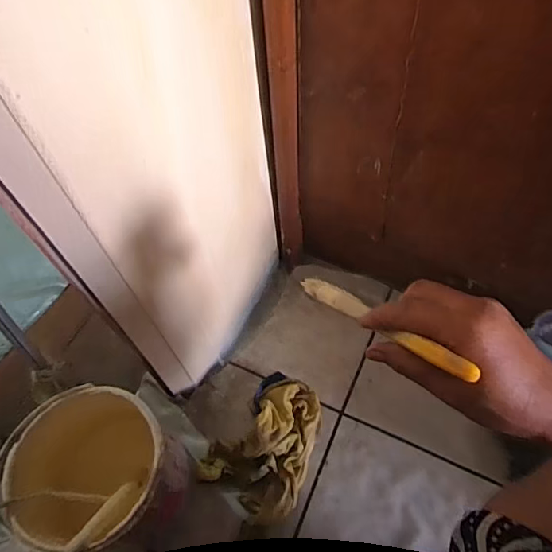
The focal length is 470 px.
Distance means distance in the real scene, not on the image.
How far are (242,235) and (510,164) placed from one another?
35.7 cm

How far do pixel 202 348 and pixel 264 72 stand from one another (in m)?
0.399

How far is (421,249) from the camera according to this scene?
2.225 ft

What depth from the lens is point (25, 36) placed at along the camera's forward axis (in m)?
0.257

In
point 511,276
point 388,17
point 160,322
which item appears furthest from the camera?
point 511,276

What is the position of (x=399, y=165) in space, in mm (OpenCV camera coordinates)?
(151, -135, 571)

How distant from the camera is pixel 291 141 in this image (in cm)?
61.8

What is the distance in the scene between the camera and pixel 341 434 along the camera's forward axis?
718mm

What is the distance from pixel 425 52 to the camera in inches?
17.28

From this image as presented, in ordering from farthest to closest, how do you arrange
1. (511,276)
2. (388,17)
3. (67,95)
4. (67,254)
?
(511,276) > (388,17) > (67,254) > (67,95)

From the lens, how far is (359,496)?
26.41 inches

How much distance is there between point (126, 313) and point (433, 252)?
42.8 cm

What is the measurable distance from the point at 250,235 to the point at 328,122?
0.216 m

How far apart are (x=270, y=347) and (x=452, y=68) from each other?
513 mm

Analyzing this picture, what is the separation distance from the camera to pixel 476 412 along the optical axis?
297mm

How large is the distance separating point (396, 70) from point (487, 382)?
0.328 m

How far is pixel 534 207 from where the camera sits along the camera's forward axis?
519mm

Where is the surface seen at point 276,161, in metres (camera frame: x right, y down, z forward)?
(0.001, -0.161, 0.659)

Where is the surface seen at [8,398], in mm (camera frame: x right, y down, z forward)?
(-458, 210, 803)

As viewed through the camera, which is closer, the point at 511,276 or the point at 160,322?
the point at 160,322

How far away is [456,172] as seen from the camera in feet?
1.775

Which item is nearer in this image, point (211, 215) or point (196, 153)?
point (196, 153)
